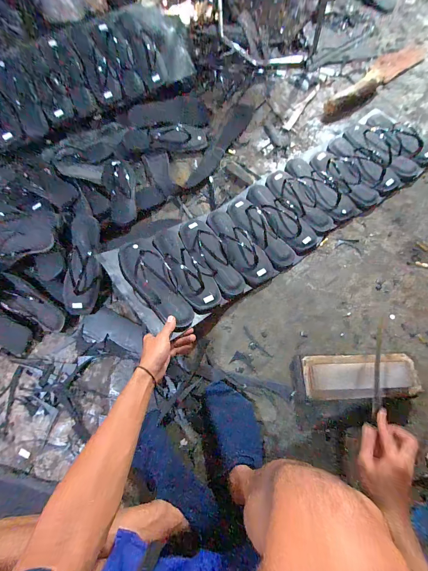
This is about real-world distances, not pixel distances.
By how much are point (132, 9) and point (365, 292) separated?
1175 mm

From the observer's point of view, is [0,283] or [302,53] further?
[302,53]

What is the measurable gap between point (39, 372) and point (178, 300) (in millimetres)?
383

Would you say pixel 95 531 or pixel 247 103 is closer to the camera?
pixel 95 531

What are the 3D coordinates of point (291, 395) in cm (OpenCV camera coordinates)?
(17.3, 24.6, 56.0)

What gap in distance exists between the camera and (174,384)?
0.567 meters

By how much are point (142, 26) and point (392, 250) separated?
1069mm

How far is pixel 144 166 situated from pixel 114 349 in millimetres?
557

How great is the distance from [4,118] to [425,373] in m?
1.337

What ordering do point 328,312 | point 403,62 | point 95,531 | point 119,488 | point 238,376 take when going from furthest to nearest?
point 403,62 → point 328,312 → point 238,376 → point 119,488 → point 95,531

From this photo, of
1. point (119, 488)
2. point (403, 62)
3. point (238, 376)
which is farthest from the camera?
point (403, 62)

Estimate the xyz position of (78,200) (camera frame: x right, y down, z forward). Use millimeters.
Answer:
(-364, -229, 673)

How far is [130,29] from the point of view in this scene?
0.824 m

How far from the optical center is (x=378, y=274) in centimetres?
67.8

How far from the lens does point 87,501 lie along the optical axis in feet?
1.011

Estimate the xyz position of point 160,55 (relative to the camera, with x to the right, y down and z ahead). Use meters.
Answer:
(-0.178, -0.762, 0.832)

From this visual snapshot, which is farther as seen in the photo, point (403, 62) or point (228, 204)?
point (403, 62)

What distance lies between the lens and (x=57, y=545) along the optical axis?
0.900ft

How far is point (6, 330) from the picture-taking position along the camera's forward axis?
0.632 metres

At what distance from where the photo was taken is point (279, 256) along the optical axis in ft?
2.235

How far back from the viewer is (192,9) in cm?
103.1

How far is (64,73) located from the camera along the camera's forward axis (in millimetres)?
803

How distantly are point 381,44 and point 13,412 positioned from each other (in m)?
1.773
